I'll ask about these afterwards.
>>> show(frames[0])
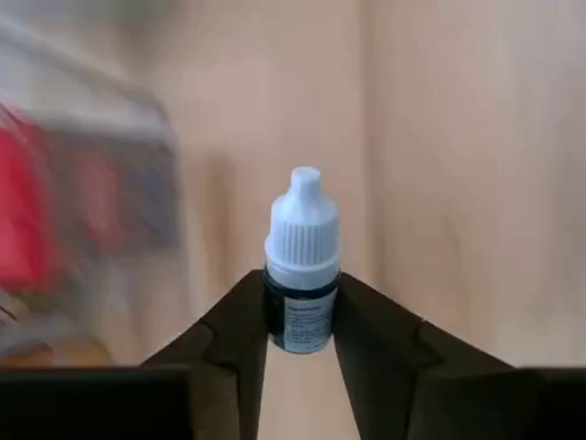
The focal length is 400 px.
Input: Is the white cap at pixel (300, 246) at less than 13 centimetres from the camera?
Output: yes
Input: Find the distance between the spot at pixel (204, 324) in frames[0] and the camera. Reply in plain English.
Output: The distance from the camera to the spot at pixel (204, 324) in frames[0] comes out to 7.3 centimetres.
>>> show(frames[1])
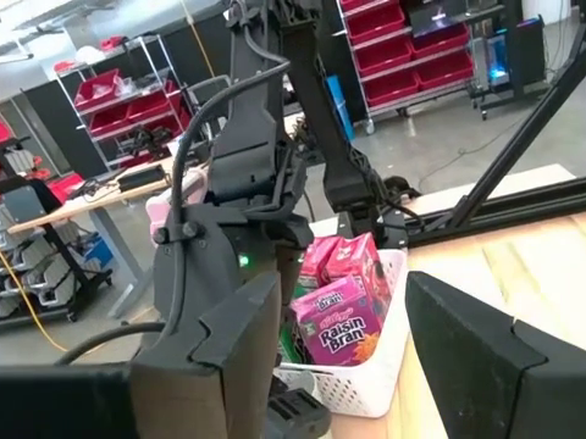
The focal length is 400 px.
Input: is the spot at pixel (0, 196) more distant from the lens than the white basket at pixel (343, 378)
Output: yes
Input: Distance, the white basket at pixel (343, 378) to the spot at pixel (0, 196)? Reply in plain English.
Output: Going straight from the white basket at pixel (343, 378) to the spot at pixel (0, 196) covers 279.6 centimetres.
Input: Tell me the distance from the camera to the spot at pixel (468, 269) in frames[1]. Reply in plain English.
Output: From the lens, the spot at pixel (468, 269) in frames[1] is about 55.8 centimetres away.
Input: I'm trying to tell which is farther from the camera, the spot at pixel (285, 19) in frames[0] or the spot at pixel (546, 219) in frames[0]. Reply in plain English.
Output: Measured from the camera, the farther of the spot at pixel (285, 19) in frames[0] and the spot at pixel (546, 219) in frames[0] is the spot at pixel (285, 19) in frames[0].
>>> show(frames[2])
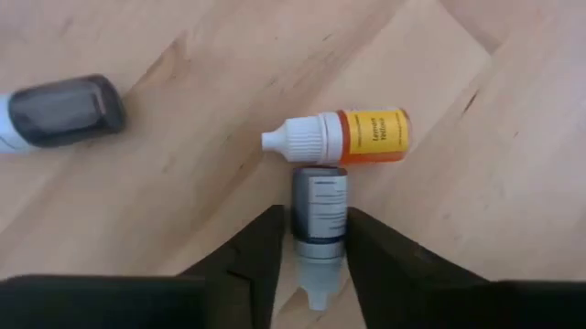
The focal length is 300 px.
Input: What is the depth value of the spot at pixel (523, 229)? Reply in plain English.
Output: The picture puts the spot at pixel (523, 229) at a depth of 11.7 centimetres.
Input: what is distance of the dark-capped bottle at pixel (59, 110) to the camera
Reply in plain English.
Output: The depth of the dark-capped bottle at pixel (59, 110) is 8.1 centimetres.
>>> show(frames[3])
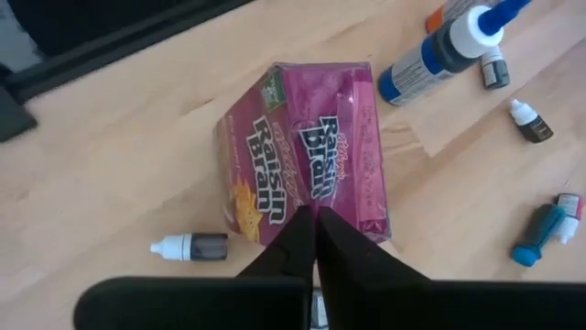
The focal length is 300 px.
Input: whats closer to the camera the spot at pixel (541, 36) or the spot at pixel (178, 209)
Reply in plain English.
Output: Of the spot at pixel (541, 36) and the spot at pixel (178, 209), nearest the camera position is the spot at pixel (178, 209).
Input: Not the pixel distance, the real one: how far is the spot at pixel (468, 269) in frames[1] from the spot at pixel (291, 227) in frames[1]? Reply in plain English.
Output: Straight-line distance, the spot at pixel (468, 269) in frames[1] to the spot at pixel (291, 227) in frames[1]: 35.4 centimetres.
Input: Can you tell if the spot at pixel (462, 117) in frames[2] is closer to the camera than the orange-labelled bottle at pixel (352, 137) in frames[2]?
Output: no
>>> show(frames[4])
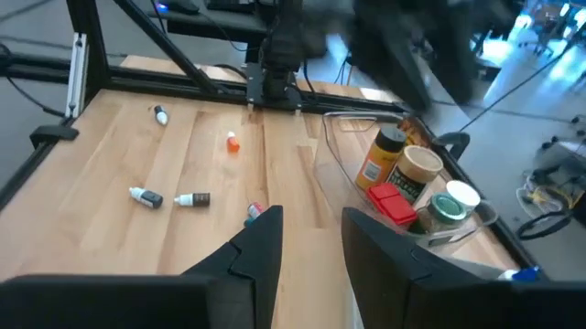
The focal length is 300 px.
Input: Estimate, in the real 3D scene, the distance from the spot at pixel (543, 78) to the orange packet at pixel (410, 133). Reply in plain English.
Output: The Euclidean distance from the spot at pixel (543, 78) to the orange packet at pixel (410, 133) measures 565.1 centimetres.
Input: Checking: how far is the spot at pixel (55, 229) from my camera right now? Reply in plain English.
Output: The spot at pixel (55, 229) has a depth from the camera of 35.8 centimetres.
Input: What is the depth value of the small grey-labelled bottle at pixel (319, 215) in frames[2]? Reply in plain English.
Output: The range from the camera to the small grey-labelled bottle at pixel (319, 215) in frames[2] is 9.1 centimetres.
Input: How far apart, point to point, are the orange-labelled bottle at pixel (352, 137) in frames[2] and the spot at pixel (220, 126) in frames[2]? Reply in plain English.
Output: The spot at pixel (220, 126) in frames[2] lies at a distance from the orange-labelled bottle at pixel (352, 137) in frames[2] of about 4.4 centimetres.
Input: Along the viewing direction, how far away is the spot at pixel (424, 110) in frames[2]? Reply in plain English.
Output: The spot at pixel (424, 110) in frames[2] appears at a camera distance of 10.8 centimetres.
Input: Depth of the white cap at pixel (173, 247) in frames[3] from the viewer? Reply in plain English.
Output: The scene depth at the white cap at pixel (173, 247) in frames[3] is 19.0 centimetres.
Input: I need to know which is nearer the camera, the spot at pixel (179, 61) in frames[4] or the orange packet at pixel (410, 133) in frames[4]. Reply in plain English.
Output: Between the spot at pixel (179, 61) in frames[4] and the orange packet at pixel (410, 133) in frames[4], the lens is nearest to the orange packet at pixel (410, 133) in frames[4].
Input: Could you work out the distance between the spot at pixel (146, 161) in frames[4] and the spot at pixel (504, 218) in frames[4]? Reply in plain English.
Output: The spot at pixel (146, 161) in frames[4] and the spot at pixel (504, 218) in frames[4] are 218.4 centimetres apart.
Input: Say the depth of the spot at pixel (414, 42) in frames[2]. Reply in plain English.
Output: In camera coordinates, the spot at pixel (414, 42) in frames[2] has a depth of 10.6 centimetres.
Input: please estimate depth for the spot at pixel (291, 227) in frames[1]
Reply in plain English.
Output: The camera sees the spot at pixel (291, 227) in frames[1] at a depth of 32.1 centimetres.
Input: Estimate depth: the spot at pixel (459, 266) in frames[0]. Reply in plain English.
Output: Measured from the camera, the spot at pixel (459, 266) in frames[0] is 16.3 centimetres away.
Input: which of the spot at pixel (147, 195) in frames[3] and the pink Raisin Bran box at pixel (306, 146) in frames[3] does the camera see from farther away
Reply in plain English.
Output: Looking at the spot at pixel (147, 195) in frames[3] and the pink Raisin Bran box at pixel (306, 146) in frames[3], the one further back is the spot at pixel (147, 195) in frames[3].
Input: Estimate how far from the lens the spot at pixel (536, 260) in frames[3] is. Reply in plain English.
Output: The spot at pixel (536, 260) in frames[3] is at a depth of 25.9 centimetres.
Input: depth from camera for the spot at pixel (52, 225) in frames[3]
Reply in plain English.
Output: The picture puts the spot at pixel (52, 225) in frames[3] at a depth of 18.8 centimetres.
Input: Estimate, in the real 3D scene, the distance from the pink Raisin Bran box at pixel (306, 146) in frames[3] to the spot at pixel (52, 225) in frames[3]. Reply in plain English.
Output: The actual distance between the pink Raisin Bran box at pixel (306, 146) in frames[3] and the spot at pixel (52, 225) in frames[3] is close to 18.2 centimetres.
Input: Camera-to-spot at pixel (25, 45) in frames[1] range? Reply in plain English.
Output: The spot at pixel (25, 45) in frames[1] appears at a camera distance of 471.9 centimetres.
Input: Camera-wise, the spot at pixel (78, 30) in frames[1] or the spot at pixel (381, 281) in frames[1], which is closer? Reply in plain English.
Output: Comparing the spot at pixel (78, 30) in frames[1] and the spot at pixel (381, 281) in frames[1], the smaller distance from the camera belongs to the spot at pixel (381, 281) in frames[1].
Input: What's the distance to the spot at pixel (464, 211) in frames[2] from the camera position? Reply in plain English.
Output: The camera sees the spot at pixel (464, 211) in frames[2] at a depth of 11.3 centimetres.
